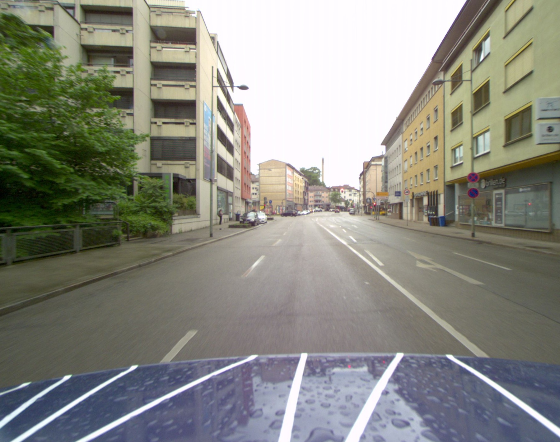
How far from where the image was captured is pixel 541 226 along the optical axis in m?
12.4

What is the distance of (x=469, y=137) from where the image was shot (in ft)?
58.1

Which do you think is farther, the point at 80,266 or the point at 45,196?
the point at 45,196

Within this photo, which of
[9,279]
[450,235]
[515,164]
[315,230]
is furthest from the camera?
[315,230]

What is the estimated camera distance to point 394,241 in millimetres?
14250

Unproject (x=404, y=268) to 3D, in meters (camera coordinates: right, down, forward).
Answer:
(3.49, 1.32, 7.62)

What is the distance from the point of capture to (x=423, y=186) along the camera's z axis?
31.2m

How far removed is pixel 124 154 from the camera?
11804 millimetres

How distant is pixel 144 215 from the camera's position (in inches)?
662

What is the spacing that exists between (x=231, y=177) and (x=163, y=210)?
21709 mm

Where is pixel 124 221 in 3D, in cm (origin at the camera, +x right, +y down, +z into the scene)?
(-798, -2, 1555)

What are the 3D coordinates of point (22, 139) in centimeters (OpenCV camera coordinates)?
(-826, -267, 989)

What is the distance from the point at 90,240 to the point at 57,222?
1.61 m

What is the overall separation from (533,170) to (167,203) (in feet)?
65.2

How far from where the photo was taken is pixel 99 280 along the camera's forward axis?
719 cm

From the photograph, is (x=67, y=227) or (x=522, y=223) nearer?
(x=67, y=227)

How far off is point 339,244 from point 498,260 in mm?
6257

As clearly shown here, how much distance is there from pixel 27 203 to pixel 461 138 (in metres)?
23.8

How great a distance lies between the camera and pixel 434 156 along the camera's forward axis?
2731 cm

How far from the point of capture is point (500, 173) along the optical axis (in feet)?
49.5

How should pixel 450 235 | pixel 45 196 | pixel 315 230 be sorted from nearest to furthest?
pixel 45 196, pixel 450 235, pixel 315 230

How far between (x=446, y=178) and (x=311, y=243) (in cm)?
1515

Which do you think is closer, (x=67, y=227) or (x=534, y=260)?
(x=534, y=260)
